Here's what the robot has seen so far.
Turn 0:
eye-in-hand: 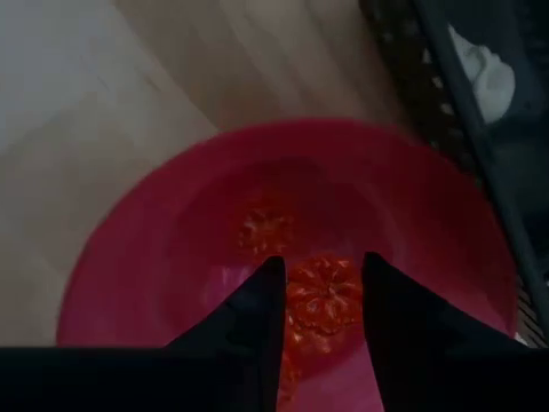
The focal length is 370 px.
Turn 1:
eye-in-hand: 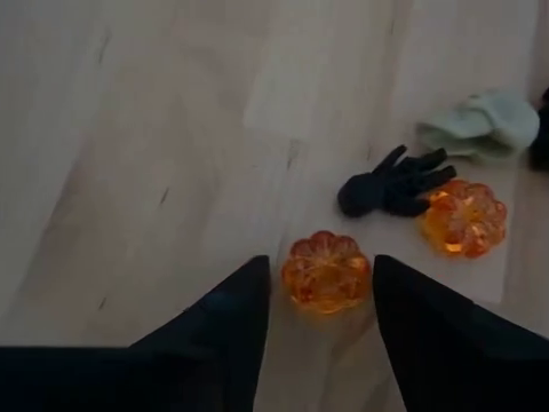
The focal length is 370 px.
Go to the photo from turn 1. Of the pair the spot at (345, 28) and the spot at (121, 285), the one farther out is the spot at (345, 28).
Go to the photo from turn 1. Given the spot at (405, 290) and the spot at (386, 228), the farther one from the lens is the spot at (386, 228).
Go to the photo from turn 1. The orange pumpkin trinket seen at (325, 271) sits 9.8 cm from the camera.
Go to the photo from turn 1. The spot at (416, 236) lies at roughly 11.1 cm from the camera.
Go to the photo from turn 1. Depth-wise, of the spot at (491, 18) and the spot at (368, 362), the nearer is the spot at (368, 362).
